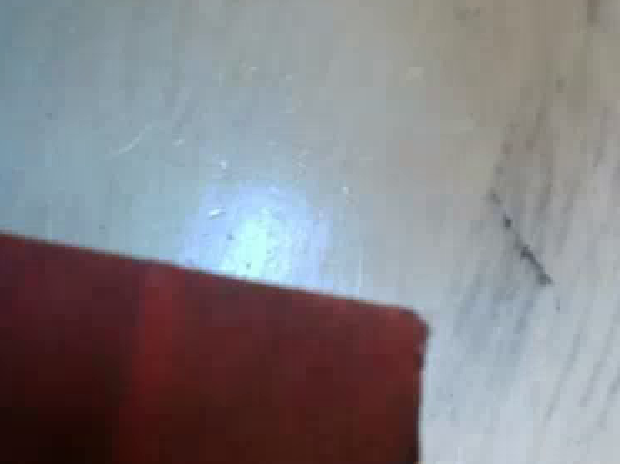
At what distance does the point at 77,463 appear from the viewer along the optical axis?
0.08 metres

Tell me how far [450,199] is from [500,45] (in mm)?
48

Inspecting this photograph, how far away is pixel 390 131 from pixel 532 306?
0.06 meters

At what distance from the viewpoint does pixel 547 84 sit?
0.981 feet

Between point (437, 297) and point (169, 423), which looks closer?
point (169, 423)

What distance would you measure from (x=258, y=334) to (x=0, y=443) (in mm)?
21

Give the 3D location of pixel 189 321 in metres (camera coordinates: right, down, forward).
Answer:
(-0.009, 0.007, 0.077)

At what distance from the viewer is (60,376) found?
0.07 metres

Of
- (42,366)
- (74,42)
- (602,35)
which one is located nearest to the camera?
(42,366)

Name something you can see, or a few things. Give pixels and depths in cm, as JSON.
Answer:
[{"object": "tabletop", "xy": [330, 47], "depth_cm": 28.7}]

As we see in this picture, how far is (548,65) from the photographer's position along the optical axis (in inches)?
11.80

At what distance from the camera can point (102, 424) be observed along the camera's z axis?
0.246 feet

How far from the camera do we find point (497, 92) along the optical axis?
0.30 meters

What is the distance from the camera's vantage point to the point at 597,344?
0.960ft

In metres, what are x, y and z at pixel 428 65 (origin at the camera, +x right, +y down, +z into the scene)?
(0.034, -0.047, 0.292)

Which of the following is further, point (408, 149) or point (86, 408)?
point (408, 149)

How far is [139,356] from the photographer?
75mm
